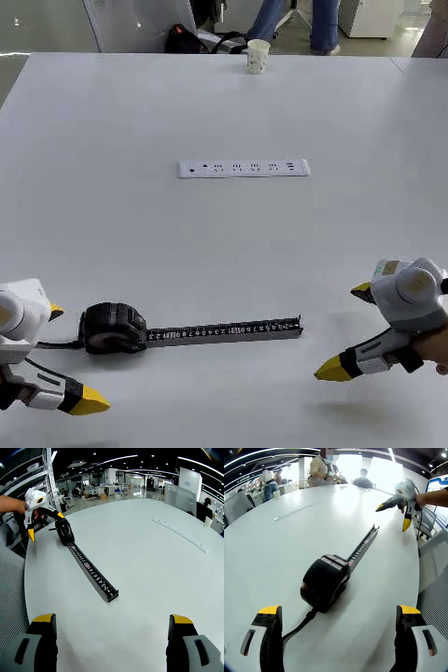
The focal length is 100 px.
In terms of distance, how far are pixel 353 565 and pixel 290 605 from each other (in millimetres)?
167

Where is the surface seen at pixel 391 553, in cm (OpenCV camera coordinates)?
(17.9, -2.2, 28.2)

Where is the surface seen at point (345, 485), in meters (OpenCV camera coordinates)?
(0.124, -1.136, 1.183)

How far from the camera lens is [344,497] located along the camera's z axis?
0.656m

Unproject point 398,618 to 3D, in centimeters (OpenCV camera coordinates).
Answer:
(7.1, 6.7, 8.2)

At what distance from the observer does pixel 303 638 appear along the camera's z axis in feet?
0.412

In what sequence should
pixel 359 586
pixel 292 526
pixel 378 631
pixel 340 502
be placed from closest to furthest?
pixel 378 631
pixel 359 586
pixel 292 526
pixel 340 502

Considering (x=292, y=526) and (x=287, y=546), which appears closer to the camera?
(x=287, y=546)

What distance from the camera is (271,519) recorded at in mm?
398

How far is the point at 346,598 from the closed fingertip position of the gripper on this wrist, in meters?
0.073

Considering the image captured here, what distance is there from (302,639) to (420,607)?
0.304 metres

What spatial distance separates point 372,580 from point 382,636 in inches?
5.13

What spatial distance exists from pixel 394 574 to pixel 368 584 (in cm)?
8.9

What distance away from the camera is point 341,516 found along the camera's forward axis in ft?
1.364

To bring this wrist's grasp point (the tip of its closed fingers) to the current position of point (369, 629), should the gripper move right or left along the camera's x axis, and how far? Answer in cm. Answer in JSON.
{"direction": "right", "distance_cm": 5.0}

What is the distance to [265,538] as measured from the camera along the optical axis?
0.298 meters

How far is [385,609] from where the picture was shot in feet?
0.554

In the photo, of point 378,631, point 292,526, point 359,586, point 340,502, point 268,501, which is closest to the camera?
point 378,631

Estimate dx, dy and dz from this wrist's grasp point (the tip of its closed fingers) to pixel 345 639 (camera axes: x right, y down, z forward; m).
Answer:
(0.004, 0.077, 0.018)

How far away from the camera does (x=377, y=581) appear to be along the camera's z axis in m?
0.214

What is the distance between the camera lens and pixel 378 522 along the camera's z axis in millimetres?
421

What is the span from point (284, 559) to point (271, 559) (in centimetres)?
4.2

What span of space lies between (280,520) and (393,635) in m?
0.568

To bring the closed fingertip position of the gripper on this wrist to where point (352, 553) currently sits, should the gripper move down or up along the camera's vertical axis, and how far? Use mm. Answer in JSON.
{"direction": "up", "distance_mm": 80}

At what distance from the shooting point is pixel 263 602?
15.7 cm

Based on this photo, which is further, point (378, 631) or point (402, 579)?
point (402, 579)

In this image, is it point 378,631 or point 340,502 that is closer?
point 378,631
